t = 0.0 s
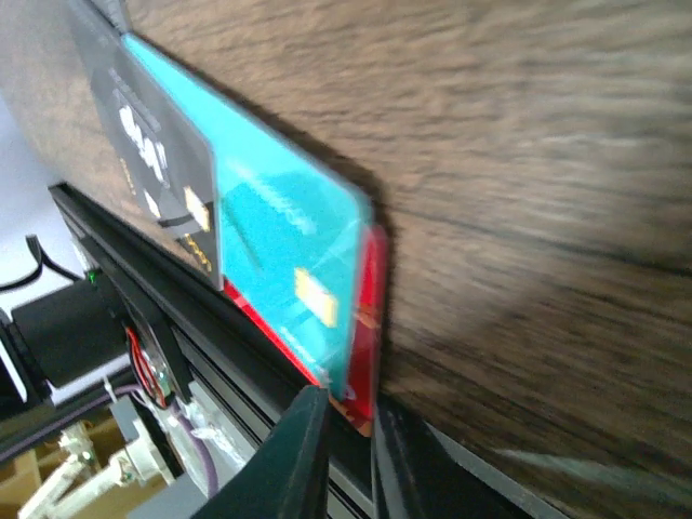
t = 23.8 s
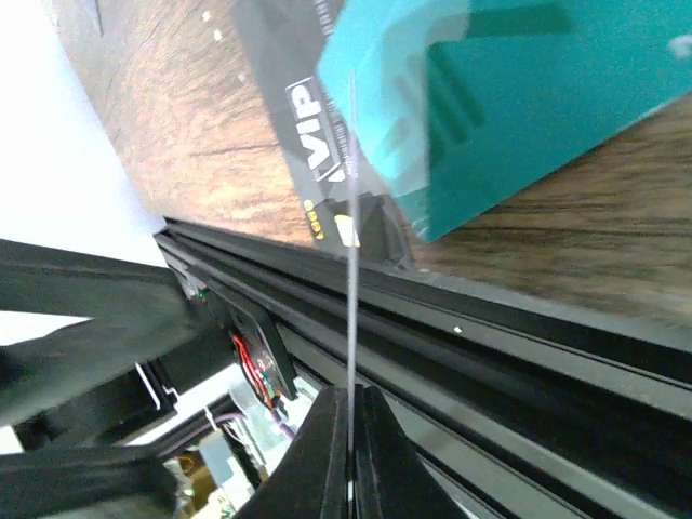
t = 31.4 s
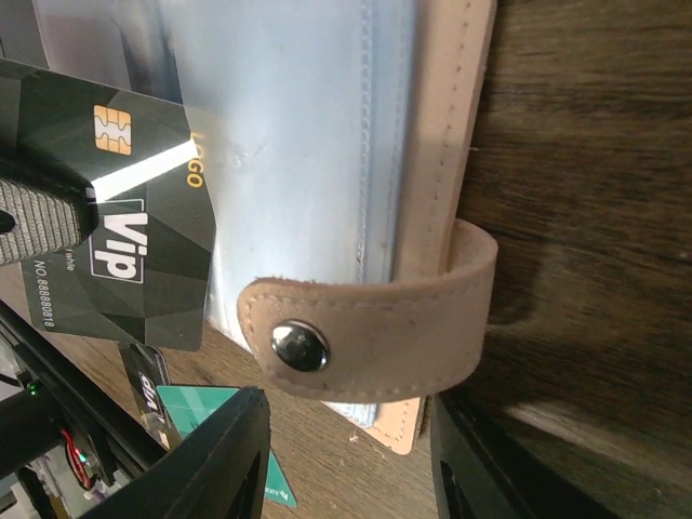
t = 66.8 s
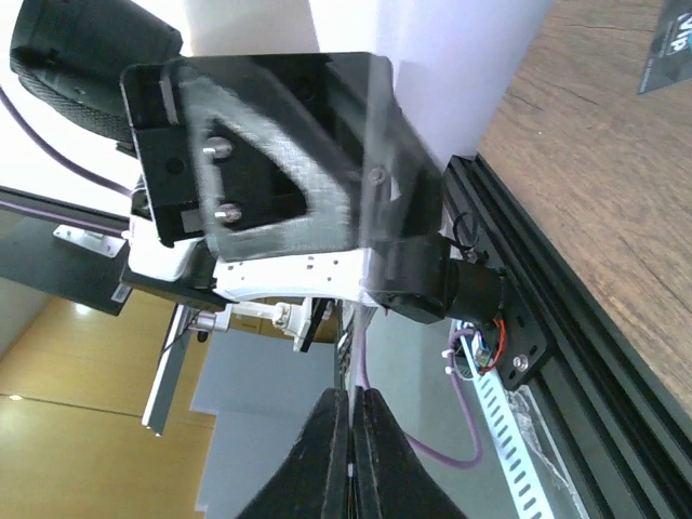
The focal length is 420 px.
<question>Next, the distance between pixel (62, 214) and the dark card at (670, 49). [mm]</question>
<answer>836</answer>
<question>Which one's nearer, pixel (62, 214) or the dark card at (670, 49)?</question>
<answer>dark card at (670, 49)</answer>
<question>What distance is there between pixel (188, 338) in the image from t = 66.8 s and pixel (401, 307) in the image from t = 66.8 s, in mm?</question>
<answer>619</answer>
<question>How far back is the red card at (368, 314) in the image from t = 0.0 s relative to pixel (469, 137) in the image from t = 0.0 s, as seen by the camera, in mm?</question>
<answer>26</answer>
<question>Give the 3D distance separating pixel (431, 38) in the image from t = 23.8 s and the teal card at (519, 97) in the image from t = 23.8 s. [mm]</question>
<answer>21</answer>
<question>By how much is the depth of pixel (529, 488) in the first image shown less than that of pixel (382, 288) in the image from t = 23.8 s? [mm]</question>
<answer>111</answer>
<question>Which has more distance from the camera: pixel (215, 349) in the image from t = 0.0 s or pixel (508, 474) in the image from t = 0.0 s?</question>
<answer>pixel (215, 349) in the image from t = 0.0 s</answer>
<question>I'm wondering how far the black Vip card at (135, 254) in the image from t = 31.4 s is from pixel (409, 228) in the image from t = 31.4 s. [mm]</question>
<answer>87</answer>
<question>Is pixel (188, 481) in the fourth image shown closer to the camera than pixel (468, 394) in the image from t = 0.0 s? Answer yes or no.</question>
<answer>no</answer>
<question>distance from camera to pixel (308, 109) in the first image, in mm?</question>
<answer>62</answer>
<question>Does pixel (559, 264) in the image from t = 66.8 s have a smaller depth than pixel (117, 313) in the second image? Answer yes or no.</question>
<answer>no</answer>
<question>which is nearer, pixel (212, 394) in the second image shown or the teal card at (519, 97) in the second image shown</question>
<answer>teal card at (519, 97) in the second image shown</answer>
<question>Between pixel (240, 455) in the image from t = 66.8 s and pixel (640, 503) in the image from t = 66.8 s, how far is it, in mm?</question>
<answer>3372</answer>
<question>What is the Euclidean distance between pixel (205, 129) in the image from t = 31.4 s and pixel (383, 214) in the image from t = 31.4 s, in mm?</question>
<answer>53</answer>
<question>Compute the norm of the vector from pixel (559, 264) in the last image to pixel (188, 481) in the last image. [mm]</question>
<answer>3274</answer>
